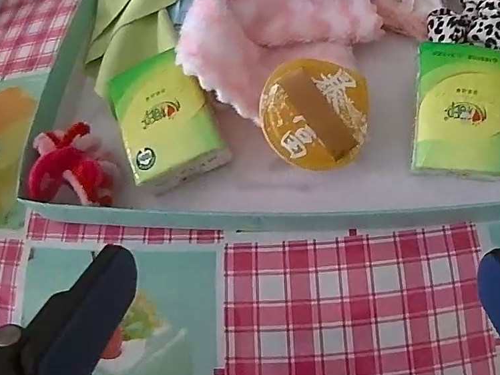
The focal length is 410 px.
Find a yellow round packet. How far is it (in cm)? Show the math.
Position in the image: (314, 123)
Edges: (311, 170), (317, 59)
Span in pixels = sqrt((317 - 311)**2 + (170 - 59)**2) = 111 px
Physical span ~ 5.0 cm
Distance = focal length * physical span / span in pixels = 410 * 5.0 / 111 = 18.5 cm
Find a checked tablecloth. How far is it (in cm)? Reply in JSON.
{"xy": [350, 326], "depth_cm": 16.5}
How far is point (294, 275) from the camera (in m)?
0.178
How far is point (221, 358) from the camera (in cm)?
15.9
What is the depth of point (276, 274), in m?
0.179
